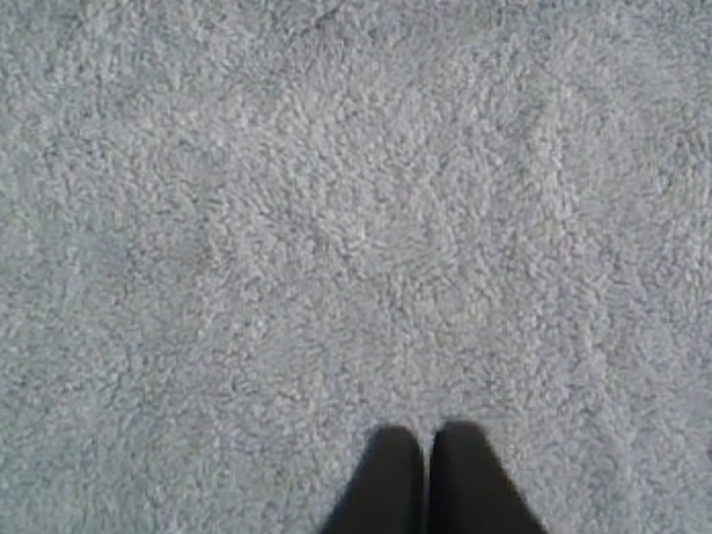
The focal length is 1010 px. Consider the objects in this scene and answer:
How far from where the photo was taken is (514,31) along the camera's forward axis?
0.991 ft

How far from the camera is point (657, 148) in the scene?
28.3cm

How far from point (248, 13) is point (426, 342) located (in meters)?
0.12

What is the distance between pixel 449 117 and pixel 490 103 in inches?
0.51

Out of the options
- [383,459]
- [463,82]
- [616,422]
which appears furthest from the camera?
[463,82]

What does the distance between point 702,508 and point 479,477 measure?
0.18 meters

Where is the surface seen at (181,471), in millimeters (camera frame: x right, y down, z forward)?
(-49, 58, 293)

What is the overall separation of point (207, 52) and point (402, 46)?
63 mm

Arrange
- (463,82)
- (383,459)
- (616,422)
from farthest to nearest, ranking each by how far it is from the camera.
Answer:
(463,82) → (616,422) → (383,459)

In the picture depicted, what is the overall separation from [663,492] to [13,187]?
216 millimetres

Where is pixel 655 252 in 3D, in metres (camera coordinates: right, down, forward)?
(0.084, -0.004, 0.276)

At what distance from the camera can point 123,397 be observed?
0.991 ft

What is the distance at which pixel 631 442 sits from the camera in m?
0.27

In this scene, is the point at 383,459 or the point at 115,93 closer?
the point at 383,459

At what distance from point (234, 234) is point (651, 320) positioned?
0.12m

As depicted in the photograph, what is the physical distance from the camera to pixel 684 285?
272 millimetres

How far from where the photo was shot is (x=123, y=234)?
31.5cm

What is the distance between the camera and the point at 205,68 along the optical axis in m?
0.32

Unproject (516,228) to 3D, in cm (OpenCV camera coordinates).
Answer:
(4.6, -1.1, 28.7)

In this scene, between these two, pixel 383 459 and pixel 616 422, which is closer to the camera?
pixel 383 459

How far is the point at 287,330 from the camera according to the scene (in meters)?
0.29

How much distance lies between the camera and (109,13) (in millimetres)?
336
